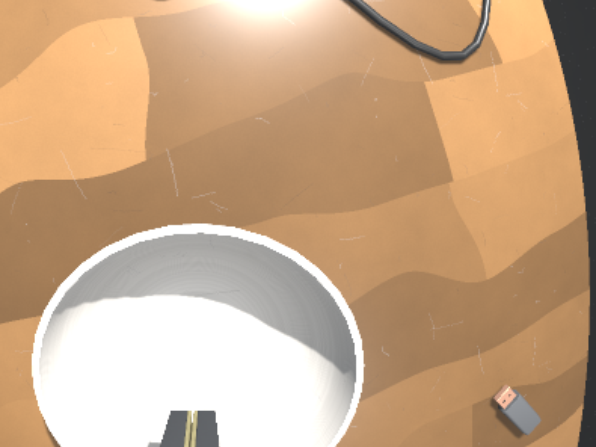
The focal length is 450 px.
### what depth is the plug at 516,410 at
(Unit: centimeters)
Estimated at 25.5 centimeters.

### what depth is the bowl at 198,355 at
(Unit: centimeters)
Estimated at 20.6 centimeters.

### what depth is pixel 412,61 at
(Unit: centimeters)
Estimated at 20.7 centimeters.

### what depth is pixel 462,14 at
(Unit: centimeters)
Estimated at 20.9 centimeters.

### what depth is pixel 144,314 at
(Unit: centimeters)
Estimated at 19.6 centimeters.

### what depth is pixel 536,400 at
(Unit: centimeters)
Estimated at 27.2 centimeters.

